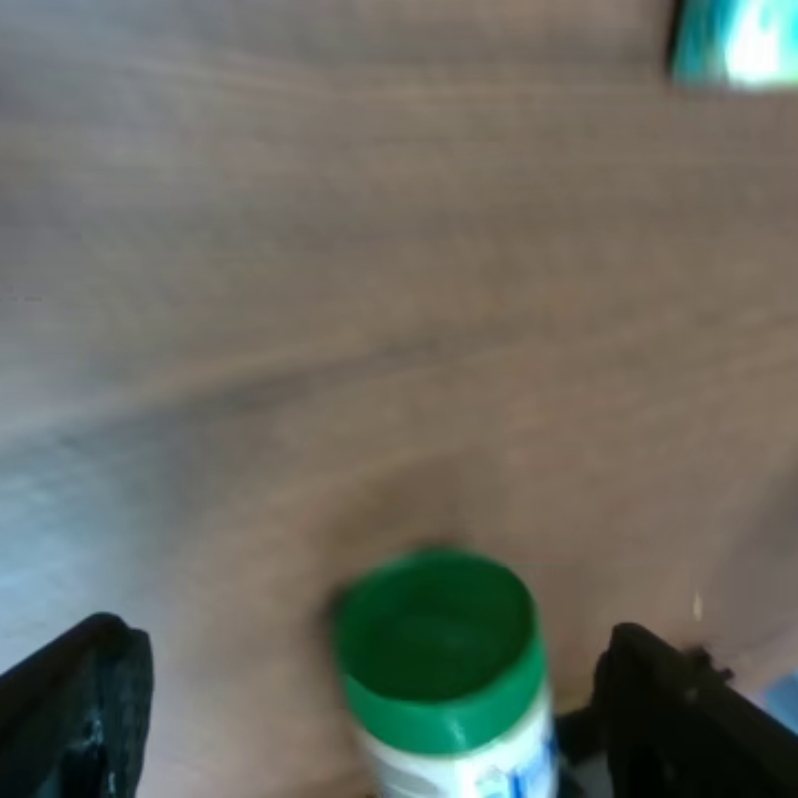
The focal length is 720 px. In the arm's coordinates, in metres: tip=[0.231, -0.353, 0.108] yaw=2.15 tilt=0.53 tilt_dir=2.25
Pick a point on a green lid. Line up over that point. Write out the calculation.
Green lid: at (442, 663)
Where the gripper would land: (142, 376)
Offset right in the picture ≈ 0.068 m
Offset up in the picture ≈ -0.090 m
Picture right, in the arm's axes = (cos(yaw), sin(yaw)) = (cos(2.15), sin(2.15)) = (-0.547, 0.837)
Picture up, in the arm's axes = (-sin(yaw), cos(yaw)) = (-0.837, -0.547)
Move = offset right × picture right + offset up × picture up = 0.068 × (-0.547, 0.837) + (-0.090) × (-0.837, -0.547) = (0.038, 0.106) m
New position = tip + move = (0.231, -0.353) + (0.038, 0.106) = (0.269, -0.247) m
Length of the move = √(0.038² + 0.106²) = 0.113 m
Lined up before moving (within 0.02 m)? 0.113 ≥ 0.02, so no
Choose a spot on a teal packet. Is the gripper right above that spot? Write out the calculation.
Teal packet: at (752, 43)
Where the gripper would land: (142, 376)
Offset right in the picture ≈ 0.184 m
Offset up in the picture ≈ 0.084 m
Picture right, in the arm's axes = (cos(yaw), sin(yaw)) = (cos(2.15), sin(2.15)) = (-0.547, 0.837)
Picture up, in the arm's axes = (-sin(yaw), cos(yaw)) = (-0.837, -0.547)
Move = offset right × picture right + offset up × picture up = 0.184 × (-0.547, 0.837) + 0.084 × (-0.837, -0.547) = (-0.171, 0.108) m
New position = tip + move = (0.231, -0.353) + (-0.171, 0.108) = (0.060, -0.245) m
Length of the move = √((-0.171)² + 0.108²) = 0.202 m
Lined up (within 0.02 m)? 0.202 ≥ 0.02, so no
